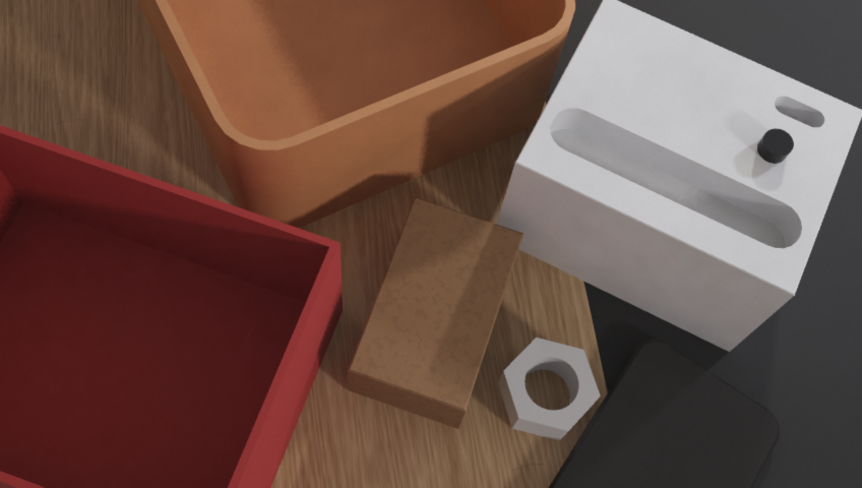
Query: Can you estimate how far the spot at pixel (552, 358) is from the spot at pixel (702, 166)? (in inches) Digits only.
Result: 4
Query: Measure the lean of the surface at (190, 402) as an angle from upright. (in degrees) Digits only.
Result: 90
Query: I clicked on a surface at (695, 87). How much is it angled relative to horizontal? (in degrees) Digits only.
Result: 0
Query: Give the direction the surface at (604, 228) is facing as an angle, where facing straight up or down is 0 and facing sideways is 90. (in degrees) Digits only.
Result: 90
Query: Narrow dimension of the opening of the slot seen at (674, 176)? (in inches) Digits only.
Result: 1
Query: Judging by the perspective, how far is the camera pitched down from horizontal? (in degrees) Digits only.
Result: 66
